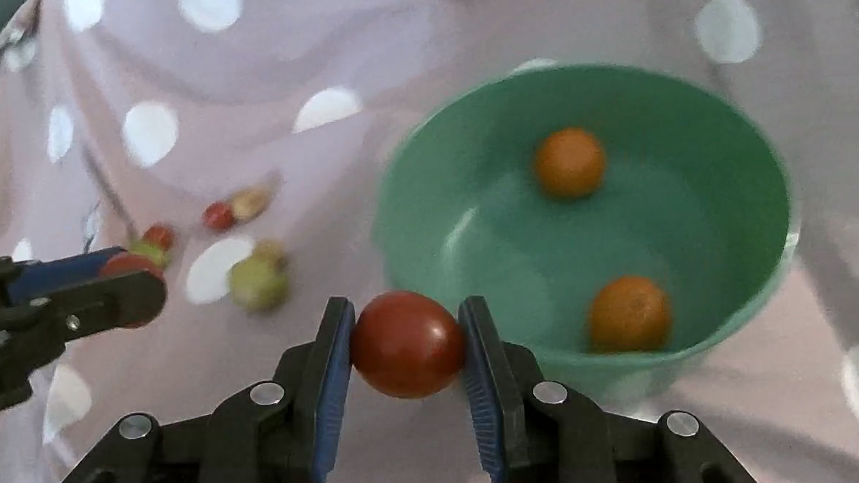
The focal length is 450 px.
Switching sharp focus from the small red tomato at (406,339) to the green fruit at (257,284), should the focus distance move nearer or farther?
farther
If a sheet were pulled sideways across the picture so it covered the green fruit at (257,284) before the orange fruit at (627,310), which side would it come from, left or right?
left
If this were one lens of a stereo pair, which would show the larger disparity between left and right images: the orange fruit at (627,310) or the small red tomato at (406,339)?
the small red tomato
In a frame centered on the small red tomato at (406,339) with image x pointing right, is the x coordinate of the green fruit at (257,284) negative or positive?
negative
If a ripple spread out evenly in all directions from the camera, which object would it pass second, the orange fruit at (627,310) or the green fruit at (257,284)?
the green fruit
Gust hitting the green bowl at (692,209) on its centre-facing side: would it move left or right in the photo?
right
